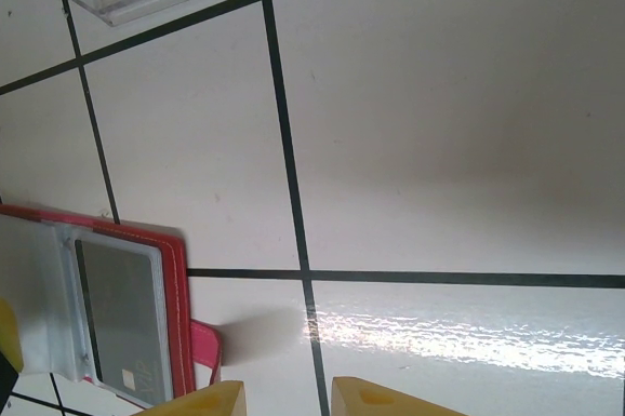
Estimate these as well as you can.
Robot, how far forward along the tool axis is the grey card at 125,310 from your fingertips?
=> The grey card at 125,310 is 108 millimeters ahead.
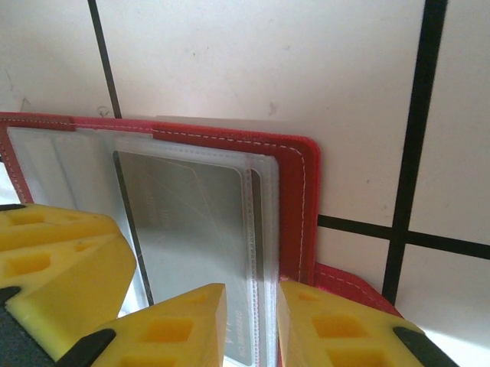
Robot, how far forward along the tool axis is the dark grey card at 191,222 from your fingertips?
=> The dark grey card at 191,222 is 23 millimeters ahead.
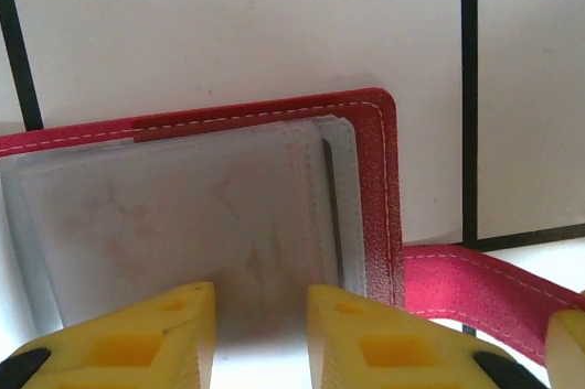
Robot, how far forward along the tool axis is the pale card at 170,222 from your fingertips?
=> The pale card at 170,222 is 5 millimeters ahead.
